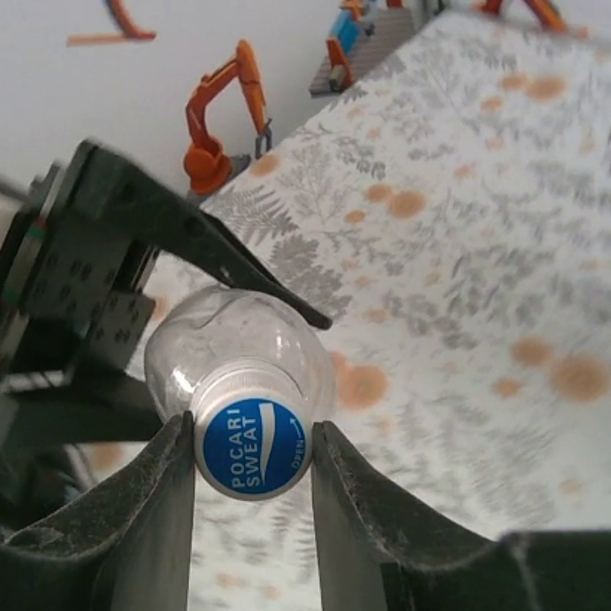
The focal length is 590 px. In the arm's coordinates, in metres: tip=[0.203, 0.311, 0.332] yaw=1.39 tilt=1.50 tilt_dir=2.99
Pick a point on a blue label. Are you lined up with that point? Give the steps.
Blue label: pixel (254, 439)
Going straight down, the gripper lands at: (256, 429)
Gap right in the picture ≈ 0.002 m
Gap up in the picture ≈ -0.007 m
Picture right, in the arm's axes = (cos(yaw), sin(yaw)) = (cos(1.39), sin(1.39)) = (0.180, 0.984)
Picture up, in the arm's axes = (-sin(yaw), cos(yaw)) = (-0.984, 0.180)
Move = gap right × picture right + gap up × picture up = 0.002 × (0.180, 0.984) + (-0.007) × (-0.984, 0.180) = (0.007, 0.001) m
Goal = tip + move = (0.203, 0.311) + (0.007, 0.001) = (0.210, 0.312) m
Length of the move = √(0.007² + 0.001²) = 0.007 m
Lined up (within 0.02 m)? 0.007 < 0.02, so yes
